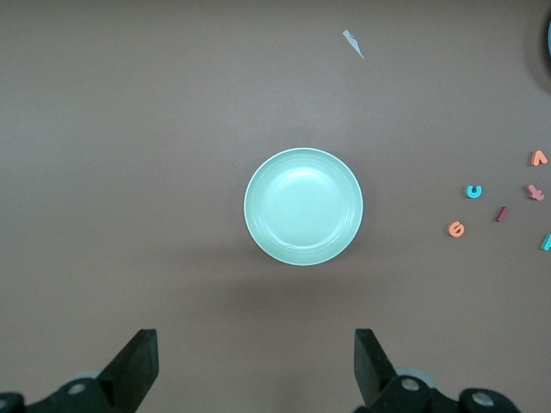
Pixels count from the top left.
* **the green plate at <303, 206> real width:** 19.7cm
* **depth of the green plate at <303, 206>:** 57.0cm
